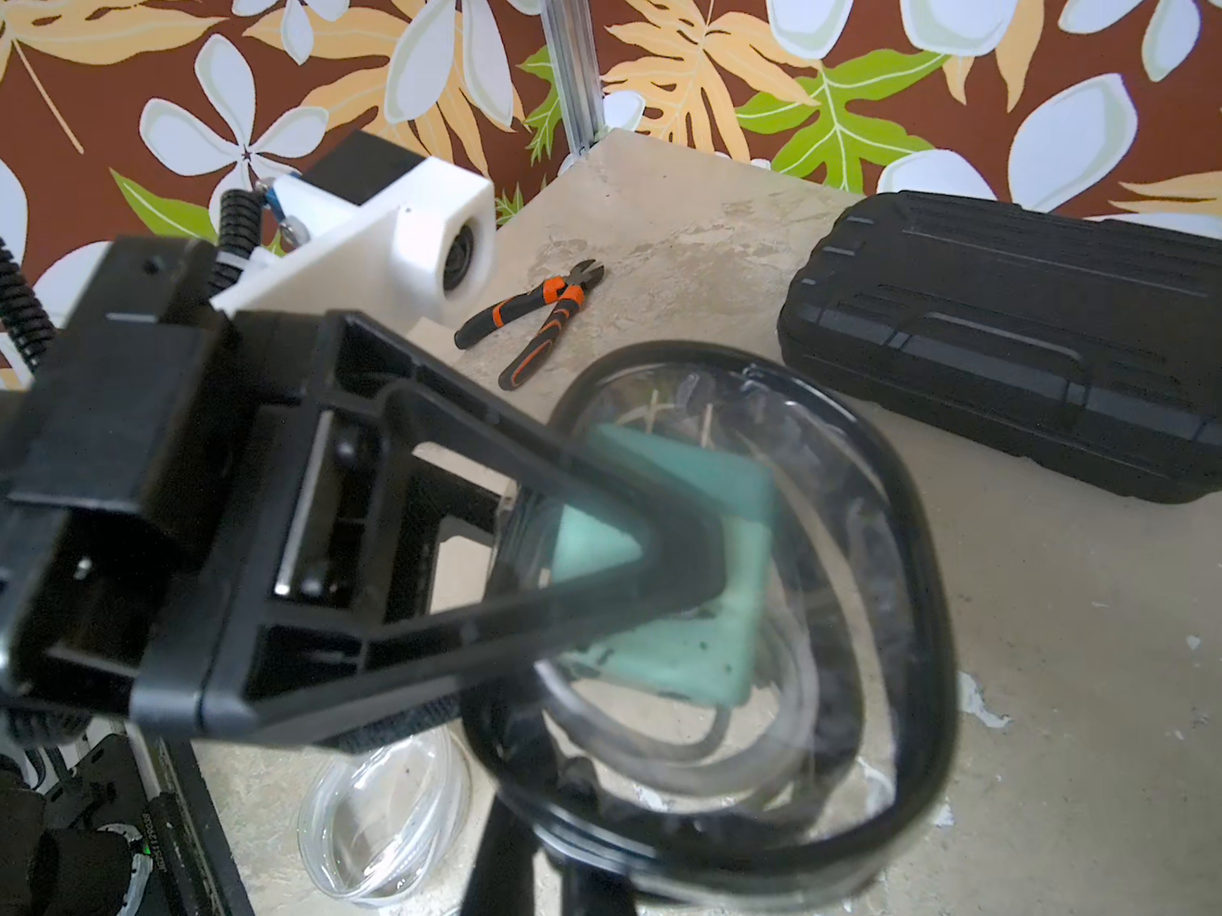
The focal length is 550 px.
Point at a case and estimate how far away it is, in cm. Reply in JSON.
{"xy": [1112, 349], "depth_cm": 29.5}
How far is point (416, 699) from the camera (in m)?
0.084
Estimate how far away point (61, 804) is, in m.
0.398
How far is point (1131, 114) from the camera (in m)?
0.351
